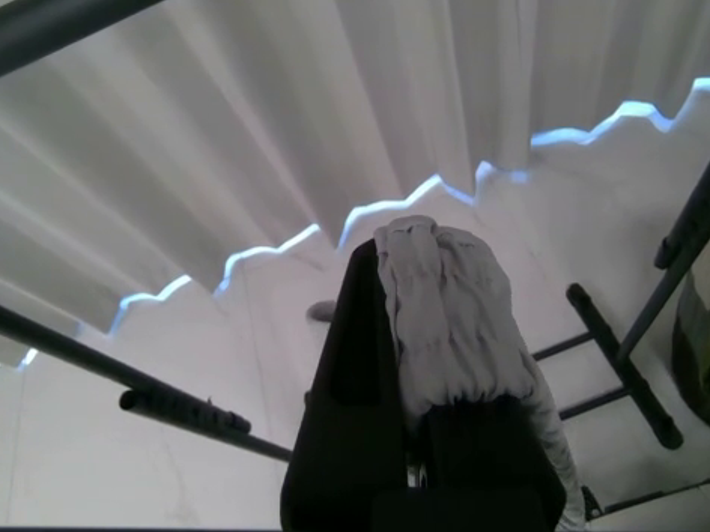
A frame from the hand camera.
- In this picture, how far from the camera is pixel <652, 367>? Use millimetres.
- about 1087 mm
- Let me know the depth of pixel <68, 114>. Use millimetres.
- about 969 mm
- distance from camera to pixel <483, 39>? Use millimetres.
- about 1049 mm
- Pixel <381, 110> — depth? Use millimetres.
- about 1161 mm
- Roughly how far is pixel <86, 361> from pixel <245, 199> in the actual scene? Use millimetres.
- about 858 mm
